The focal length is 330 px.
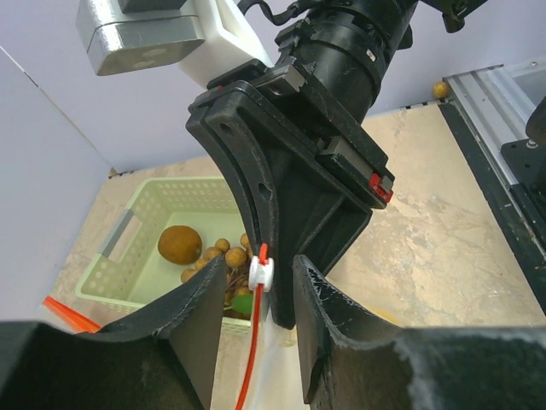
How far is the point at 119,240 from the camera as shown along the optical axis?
51.9 centimetres

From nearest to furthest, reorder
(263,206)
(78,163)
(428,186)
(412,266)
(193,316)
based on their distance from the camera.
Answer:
(193,316) → (263,206) → (412,266) → (428,186) → (78,163)

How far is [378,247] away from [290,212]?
305 mm

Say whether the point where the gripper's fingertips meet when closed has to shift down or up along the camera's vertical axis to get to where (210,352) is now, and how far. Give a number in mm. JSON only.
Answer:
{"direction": "down", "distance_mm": 23}

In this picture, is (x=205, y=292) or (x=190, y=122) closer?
(x=205, y=292)

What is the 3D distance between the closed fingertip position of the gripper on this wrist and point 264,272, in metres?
0.01

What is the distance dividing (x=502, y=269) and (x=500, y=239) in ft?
0.14

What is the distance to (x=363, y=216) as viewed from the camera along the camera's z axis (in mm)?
184

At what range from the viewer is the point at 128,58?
12.9 centimetres

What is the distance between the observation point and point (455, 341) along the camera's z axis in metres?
0.03

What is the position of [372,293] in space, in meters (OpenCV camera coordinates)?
(0.116, 0.104, 0.404)

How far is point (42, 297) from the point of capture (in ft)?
1.83

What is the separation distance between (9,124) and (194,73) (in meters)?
0.58

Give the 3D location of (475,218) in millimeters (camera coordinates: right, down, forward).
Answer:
(257, 13, 426)

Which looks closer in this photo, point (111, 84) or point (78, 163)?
point (111, 84)

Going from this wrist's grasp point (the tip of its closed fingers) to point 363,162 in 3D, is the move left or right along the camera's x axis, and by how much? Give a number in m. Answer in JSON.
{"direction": "right", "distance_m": 0.051}

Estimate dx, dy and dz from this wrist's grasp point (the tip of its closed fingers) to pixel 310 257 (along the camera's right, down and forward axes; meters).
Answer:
(0.027, 0.002, 0.034)

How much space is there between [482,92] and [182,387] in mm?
653

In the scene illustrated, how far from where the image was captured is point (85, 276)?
0.44m

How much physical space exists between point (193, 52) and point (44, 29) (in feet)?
1.90

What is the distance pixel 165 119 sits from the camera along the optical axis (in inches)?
26.51

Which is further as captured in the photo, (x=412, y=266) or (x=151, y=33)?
(x=412, y=266)

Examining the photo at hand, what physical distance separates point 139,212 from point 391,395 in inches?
21.28

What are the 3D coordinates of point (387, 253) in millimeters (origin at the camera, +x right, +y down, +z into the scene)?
(144, 59, 432)

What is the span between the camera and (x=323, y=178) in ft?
0.54

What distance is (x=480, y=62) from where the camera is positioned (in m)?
0.58

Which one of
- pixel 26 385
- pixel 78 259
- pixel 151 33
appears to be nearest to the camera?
pixel 26 385
